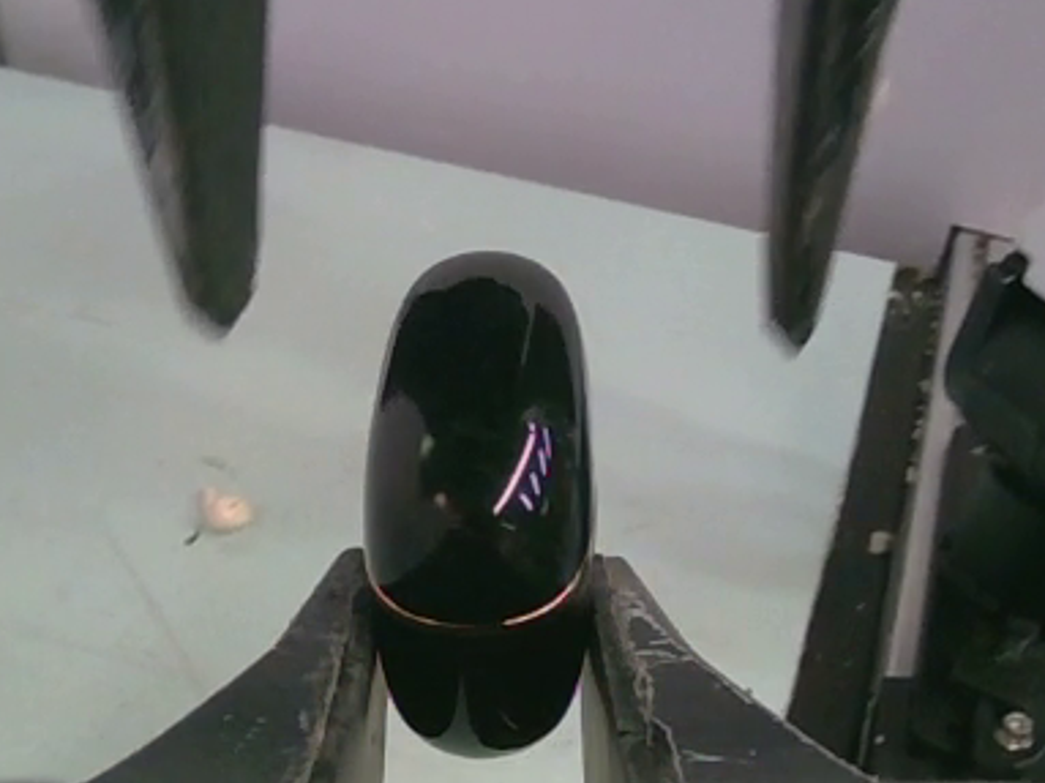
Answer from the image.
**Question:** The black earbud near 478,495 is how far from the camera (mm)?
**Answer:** About 113 mm

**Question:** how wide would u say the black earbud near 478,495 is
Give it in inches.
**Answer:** About 0.9 in

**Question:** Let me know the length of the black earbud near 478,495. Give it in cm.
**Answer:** About 5.6 cm

